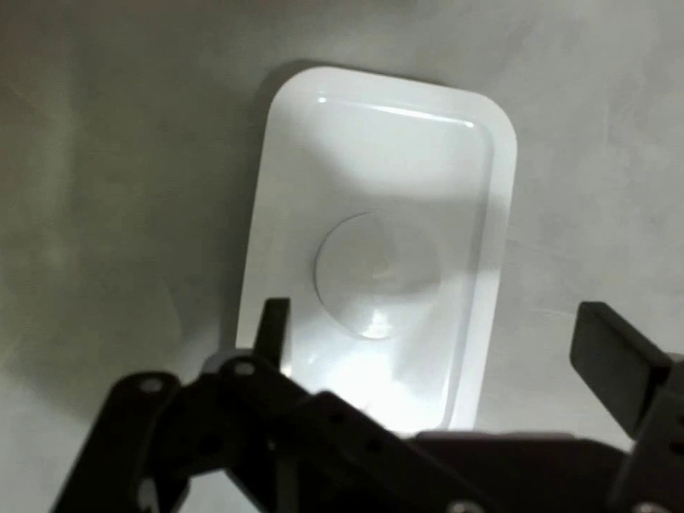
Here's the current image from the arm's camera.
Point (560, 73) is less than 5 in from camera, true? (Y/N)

N

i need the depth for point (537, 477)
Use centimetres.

8.6

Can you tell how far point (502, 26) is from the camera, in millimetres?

249

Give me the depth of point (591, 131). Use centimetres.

25.8

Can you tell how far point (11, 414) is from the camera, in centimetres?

23.7

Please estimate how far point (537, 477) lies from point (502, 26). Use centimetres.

22.3

